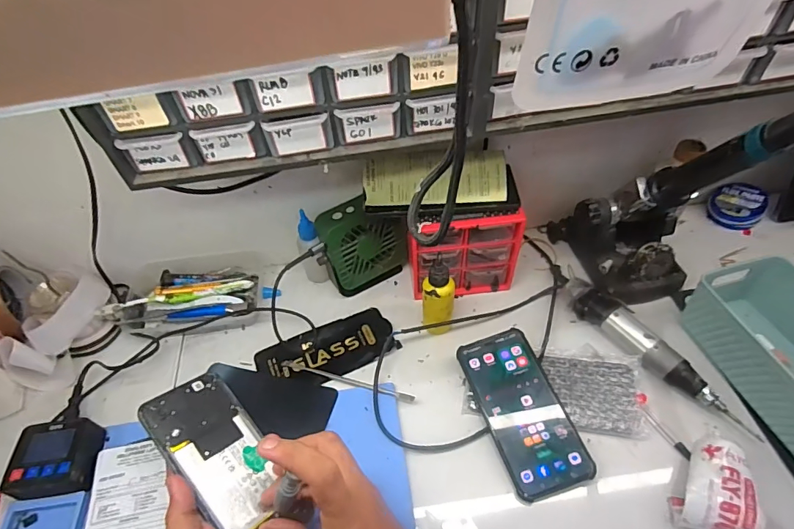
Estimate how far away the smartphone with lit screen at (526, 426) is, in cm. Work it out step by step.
Endpoints: (490, 335), (561, 493)
Actual size ~ 17.5 cm
Apparent size = sqrt((561 - 490)**2 + (493 - 335)**2) = 173 px
Focal length ~ 440 px
Distance from the camera = focal length * actual size / apparent size = 440 * 17.5 / 173 = 44.5 cm
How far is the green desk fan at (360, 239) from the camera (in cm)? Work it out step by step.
Endpoints: (326, 262), (406, 224)
Actual size ~ 11.0 cm
Apparent size = sqrt((406 - 326)**2 + (262 - 224)**2) = 89 px
Distance from the camera = focal length * actual size / apparent size = 440 * 11.0 / 89 = 54.4 cm
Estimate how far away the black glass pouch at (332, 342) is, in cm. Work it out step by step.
Endpoints: (257, 371), (391, 323)
Actual size ~ 17.0 cm
Apparent size = sqrt((391 - 257)**2 + (371 - 323)**2) = 142 px
Distance from the camera = focal length * actual size / apparent size = 440 * 17.0 / 142 = 52.7 cm
